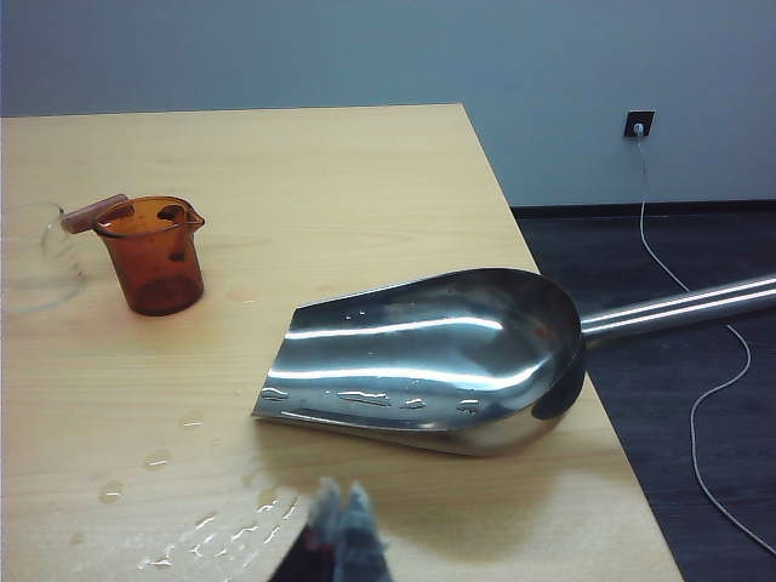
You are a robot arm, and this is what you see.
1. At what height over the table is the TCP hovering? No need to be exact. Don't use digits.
Thirteen centimetres.
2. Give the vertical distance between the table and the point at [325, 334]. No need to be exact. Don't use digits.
Two centimetres.
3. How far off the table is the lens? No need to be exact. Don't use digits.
Twenty-one centimetres.
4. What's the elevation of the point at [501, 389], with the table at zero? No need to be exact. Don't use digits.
Two centimetres.
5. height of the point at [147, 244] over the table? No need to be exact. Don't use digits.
Five centimetres.
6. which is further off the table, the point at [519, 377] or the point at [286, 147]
The point at [519, 377].
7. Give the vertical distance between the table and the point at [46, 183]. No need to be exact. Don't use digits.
Zero centimetres.
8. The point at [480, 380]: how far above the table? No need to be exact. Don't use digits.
Two centimetres.
